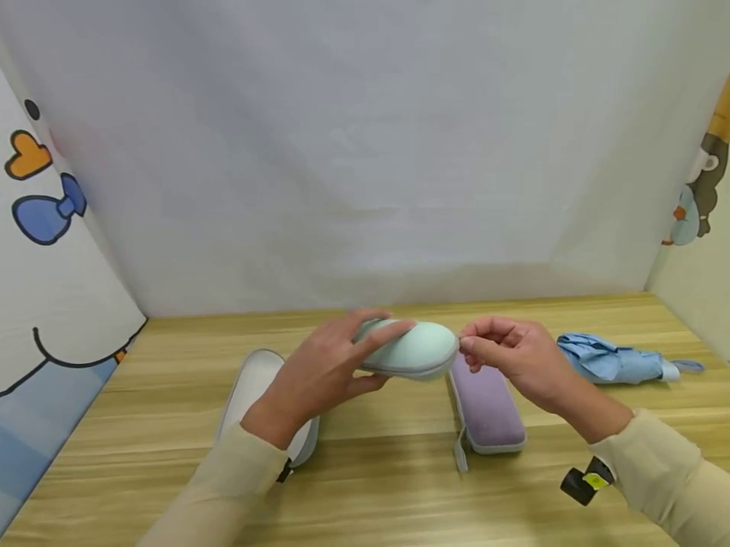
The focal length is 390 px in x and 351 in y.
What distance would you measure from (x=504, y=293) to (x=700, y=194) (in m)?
0.37

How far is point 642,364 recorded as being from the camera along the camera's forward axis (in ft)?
1.81

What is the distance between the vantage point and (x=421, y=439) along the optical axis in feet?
1.76

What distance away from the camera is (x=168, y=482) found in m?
0.50

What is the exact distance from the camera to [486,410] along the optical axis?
512 mm

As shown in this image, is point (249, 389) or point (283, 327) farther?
point (283, 327)

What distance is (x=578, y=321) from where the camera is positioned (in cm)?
67.9

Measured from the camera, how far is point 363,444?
0.54 m

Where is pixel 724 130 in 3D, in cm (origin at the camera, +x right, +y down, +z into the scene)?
(56.0, -24.7, 57.6)

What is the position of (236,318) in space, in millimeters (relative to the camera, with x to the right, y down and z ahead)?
(-238, 93, 734)

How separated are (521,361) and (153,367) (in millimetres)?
595

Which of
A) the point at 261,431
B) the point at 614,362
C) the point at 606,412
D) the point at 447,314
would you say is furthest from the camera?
the point at 447,314

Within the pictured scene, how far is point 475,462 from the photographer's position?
1.616ft

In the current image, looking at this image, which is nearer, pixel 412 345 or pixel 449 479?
pixel 412 345

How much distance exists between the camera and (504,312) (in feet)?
2.34

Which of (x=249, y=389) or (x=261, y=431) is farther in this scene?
(x=249, y=389)

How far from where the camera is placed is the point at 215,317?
74.7cm

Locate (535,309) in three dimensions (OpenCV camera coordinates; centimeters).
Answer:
(32.3, 7.6, 71.5)

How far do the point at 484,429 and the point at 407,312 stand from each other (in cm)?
27.0

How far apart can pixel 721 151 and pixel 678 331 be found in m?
0.33

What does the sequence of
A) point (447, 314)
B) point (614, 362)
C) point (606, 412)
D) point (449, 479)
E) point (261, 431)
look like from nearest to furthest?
point (606, 412) → point (261, 431) → point (449, 479) → point (614, 362) → point (447, 314)

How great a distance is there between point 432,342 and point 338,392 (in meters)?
0.11

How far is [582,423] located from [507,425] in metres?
0.16
